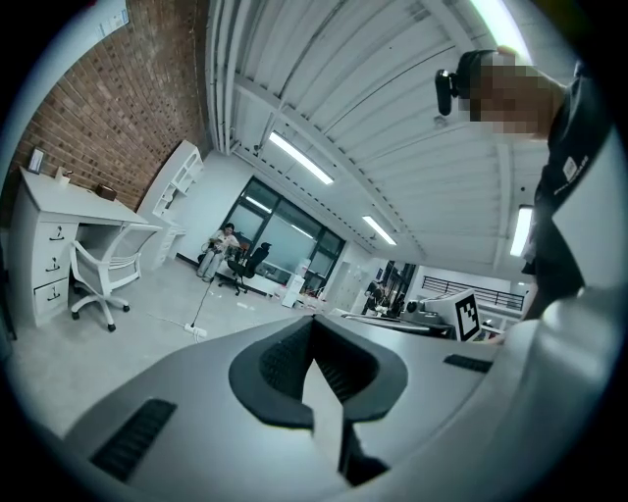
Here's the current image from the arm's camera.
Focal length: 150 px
### What's the distance from my viewpoint to point (283,202)? I need it in centimeters.
381

### Guess how far point (222,303) is from the lens. I need it in centimeters.
193

### is point (339,254) more distant from the lens than point (177,200)
(yes/no)
yes

### Tell me the distance from the viewpoint to point (356,307). I need it in centimeters.
415

### Estimate the distance from the camera to point (417,239). I need it in centimeters.
304

